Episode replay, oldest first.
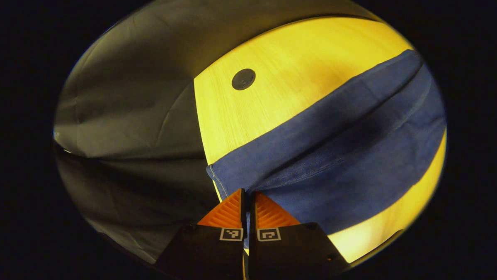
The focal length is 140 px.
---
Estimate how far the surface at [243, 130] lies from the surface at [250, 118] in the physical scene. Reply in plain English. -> It comes to 2.3 centimetres.
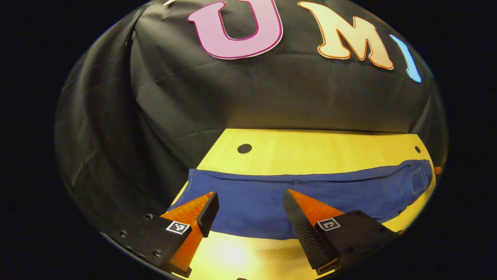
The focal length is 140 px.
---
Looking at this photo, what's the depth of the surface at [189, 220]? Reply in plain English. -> It's about 7.2 centimetres away.
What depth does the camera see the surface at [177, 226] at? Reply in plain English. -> 5.8 centimetres from the camera.
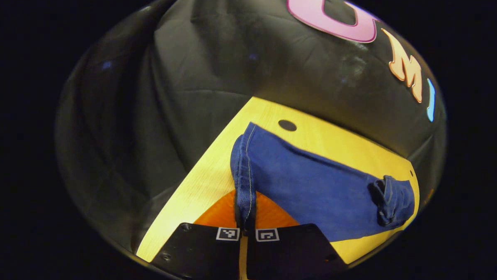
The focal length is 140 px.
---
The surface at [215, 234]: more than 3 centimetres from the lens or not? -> Yes
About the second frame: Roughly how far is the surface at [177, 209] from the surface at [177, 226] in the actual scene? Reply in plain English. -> I'd say 3.0 centimetres.
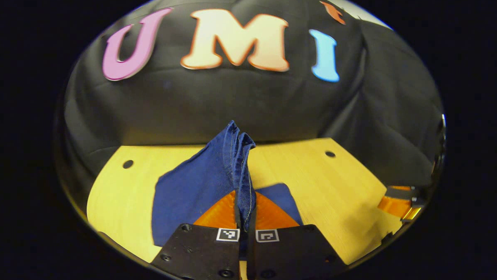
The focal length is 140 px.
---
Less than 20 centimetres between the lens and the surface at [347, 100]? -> No
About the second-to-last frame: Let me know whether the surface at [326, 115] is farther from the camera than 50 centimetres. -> No
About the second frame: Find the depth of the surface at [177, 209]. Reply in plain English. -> Somewhere near 8.4 centimetres.
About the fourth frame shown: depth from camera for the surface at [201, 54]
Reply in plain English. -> Approximately 27.8 centimetres.
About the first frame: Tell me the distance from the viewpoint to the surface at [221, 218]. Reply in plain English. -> Estimated at 8.3 centimetres.
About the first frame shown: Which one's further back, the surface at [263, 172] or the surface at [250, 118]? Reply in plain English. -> The surface at [250, 118] lies farther out.
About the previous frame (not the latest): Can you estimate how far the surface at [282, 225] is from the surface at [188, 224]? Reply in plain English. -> Close to 6.5 centimetres.
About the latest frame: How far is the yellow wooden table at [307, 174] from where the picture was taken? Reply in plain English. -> Roughly 37.8 centimetres.
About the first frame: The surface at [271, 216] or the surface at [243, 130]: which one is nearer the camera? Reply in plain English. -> Looks like the surface at [271, 216].
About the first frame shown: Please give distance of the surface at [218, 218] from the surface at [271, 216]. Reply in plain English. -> Just about 4.2 centimetres.
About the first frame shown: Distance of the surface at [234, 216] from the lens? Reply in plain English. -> 8.8 centimetres.
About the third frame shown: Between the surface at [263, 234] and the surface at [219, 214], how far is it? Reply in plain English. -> Straight line: 4.1 centimetres.
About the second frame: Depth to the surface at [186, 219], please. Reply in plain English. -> The depth is 7.2 centimetres.
